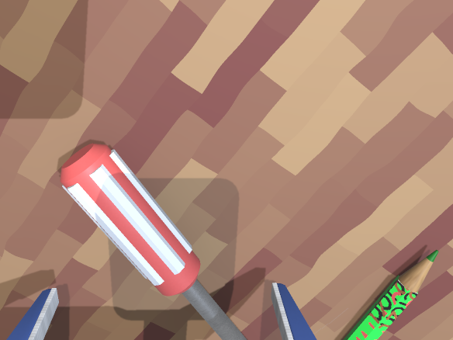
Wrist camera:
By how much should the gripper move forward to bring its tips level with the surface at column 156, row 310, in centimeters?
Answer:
Something like 1.4 cm.
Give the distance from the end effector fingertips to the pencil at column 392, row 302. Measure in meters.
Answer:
approx 0.088 m
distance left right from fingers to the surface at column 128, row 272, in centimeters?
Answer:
Roughly 1.6 cm to the left.
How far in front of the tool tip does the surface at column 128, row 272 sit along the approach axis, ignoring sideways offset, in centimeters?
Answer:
Approx. 1.3 cm.
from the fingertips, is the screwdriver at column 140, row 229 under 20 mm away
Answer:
no
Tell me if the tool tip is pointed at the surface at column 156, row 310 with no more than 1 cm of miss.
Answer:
no
